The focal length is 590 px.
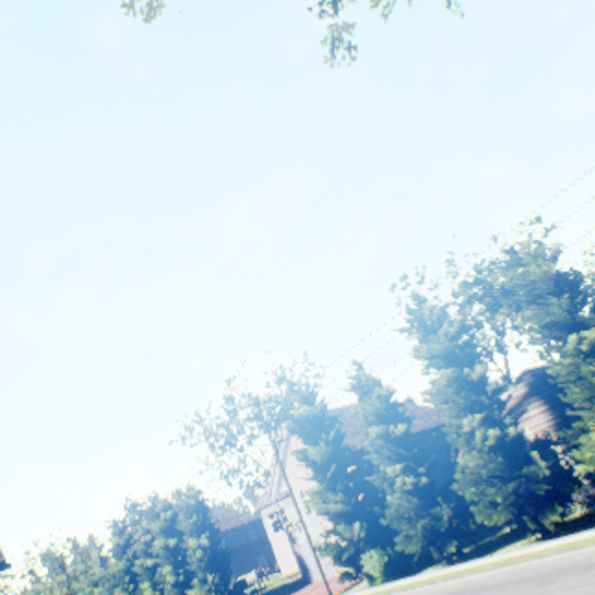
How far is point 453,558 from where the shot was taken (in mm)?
30035

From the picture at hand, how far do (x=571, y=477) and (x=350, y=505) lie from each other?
1221cm

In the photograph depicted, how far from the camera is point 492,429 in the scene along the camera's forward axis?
85.5 feet

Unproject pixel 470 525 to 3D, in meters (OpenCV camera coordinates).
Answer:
(7.83, 10.64, 29.05)

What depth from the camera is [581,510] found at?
29.0 m

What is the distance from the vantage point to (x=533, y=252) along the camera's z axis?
26.1 metres

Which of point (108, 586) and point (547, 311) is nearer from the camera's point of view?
point (547, 311)

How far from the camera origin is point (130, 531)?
61189mm

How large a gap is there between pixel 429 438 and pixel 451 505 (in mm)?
17266

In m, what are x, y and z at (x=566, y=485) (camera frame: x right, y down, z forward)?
(10.64, 7.56, 25.57)

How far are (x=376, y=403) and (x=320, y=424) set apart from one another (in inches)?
211

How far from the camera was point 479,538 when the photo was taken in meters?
33.3

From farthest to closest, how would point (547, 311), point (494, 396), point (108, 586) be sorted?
point (108, 586)
point (494, 396)
point (547, 311)

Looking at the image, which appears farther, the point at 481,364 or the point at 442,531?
the point at 442,531

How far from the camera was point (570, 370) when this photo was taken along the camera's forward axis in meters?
23.7

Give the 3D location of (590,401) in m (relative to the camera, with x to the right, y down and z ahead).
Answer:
(10.84, 3.92, 23.92)

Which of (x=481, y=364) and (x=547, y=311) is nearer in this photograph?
(x=547, y=311)

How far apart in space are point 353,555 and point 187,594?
76.3 ft

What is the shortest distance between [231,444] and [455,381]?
48.8 meters

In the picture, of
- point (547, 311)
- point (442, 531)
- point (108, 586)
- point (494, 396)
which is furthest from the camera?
point (108, 586)

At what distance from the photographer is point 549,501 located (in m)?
26.4

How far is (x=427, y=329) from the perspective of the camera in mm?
29507

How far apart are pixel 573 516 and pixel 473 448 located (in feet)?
19.7
